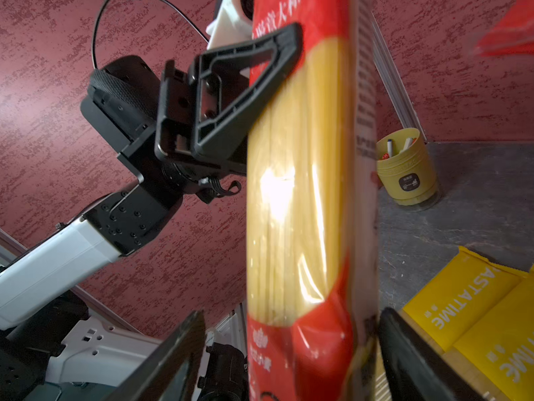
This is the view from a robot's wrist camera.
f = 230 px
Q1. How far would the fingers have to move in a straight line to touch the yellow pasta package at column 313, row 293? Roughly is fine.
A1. approx 0.02 metres

